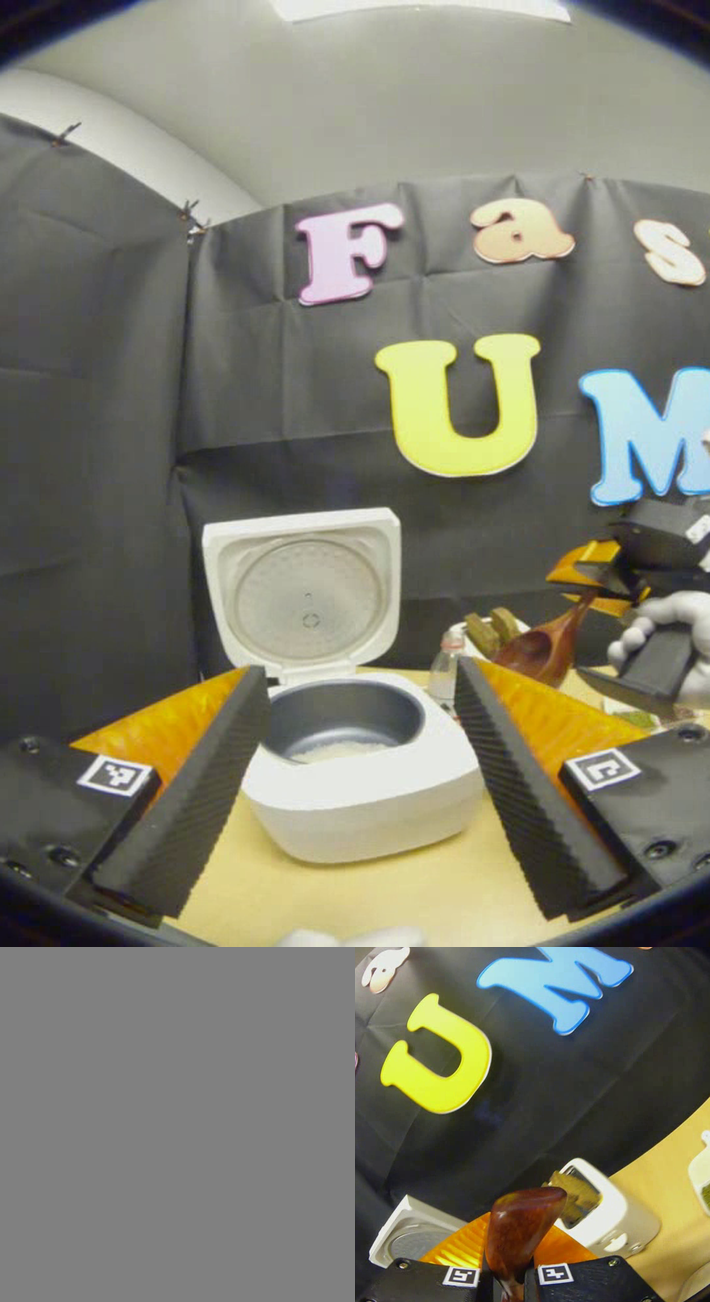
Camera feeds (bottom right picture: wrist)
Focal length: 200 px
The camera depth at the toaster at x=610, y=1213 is 24 cm.
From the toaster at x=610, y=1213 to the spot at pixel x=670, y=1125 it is 39 cm.
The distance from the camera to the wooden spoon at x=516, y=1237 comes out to 7 cm.
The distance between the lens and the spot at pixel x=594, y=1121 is 49 cm.
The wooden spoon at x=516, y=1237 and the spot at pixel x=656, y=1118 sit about 53 cm from each other.
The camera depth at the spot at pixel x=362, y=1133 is 60 cm.
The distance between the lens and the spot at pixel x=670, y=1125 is 47 cm.
